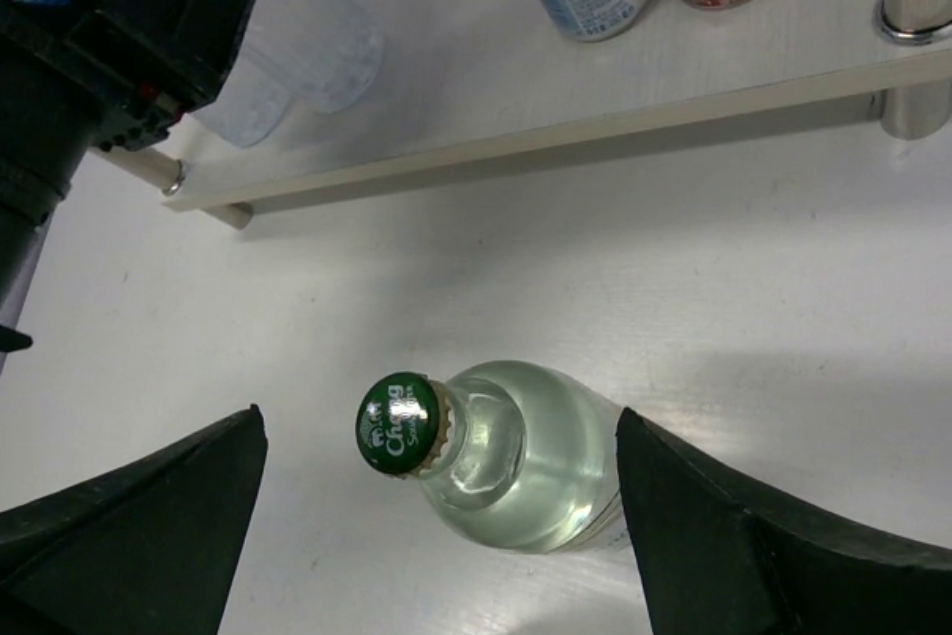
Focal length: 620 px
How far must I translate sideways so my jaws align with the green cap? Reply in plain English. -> To line the gripper up with the green cap, it needs to move 0.4 in to the left.
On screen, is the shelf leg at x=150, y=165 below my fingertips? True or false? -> False.
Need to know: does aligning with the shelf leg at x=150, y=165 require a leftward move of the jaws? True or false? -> true
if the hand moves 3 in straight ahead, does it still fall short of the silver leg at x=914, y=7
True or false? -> true
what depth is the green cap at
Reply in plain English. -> From where the picture was taken, the green cap is about 6.2 in away.
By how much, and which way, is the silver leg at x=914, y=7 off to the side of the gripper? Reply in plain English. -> For the fingers to line up with the silver leg at x=914, y=7, the hand should shift 6.1 in to the right.
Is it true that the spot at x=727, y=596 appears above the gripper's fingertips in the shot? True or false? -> False.
